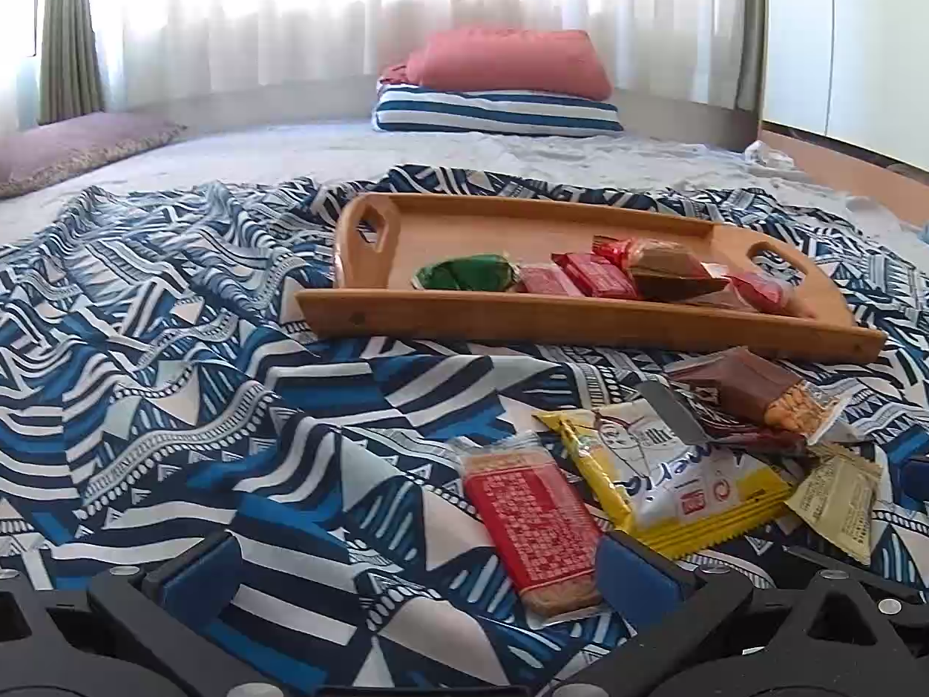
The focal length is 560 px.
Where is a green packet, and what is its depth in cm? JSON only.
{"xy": [468, 272], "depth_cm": 29.3}
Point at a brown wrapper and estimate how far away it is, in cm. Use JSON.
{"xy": [673, 272], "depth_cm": 29.1}
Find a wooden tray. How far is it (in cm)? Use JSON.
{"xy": [574, 318], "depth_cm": 27.7}
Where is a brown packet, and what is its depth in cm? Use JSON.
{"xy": [751, 392], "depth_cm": 18.3}
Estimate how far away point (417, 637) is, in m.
0.134
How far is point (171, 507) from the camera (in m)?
0.168
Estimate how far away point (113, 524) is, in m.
0.165
